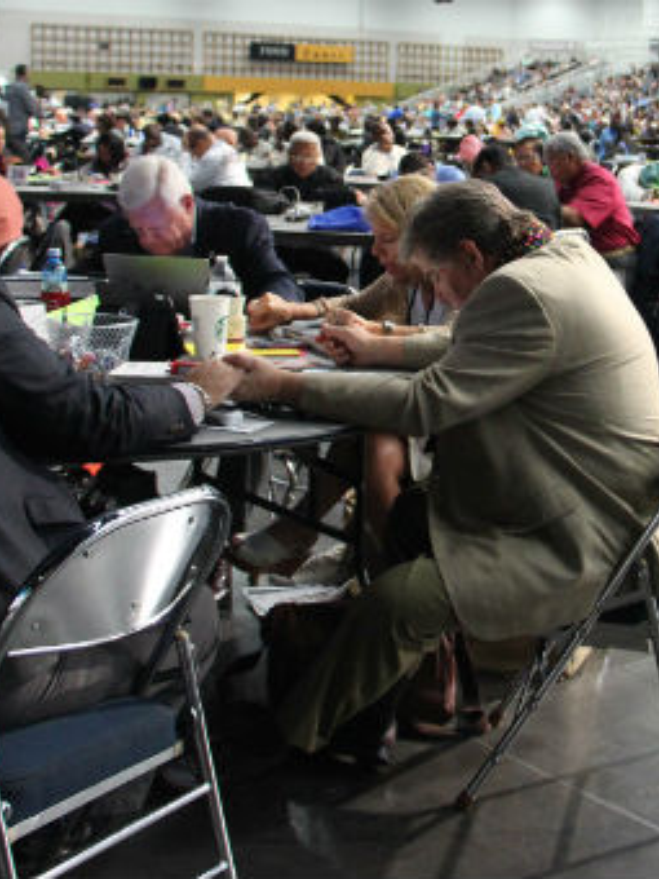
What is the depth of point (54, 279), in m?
3.38
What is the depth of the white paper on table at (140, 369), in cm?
286.5
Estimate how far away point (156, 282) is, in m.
3.36
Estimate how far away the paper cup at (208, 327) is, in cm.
289.1
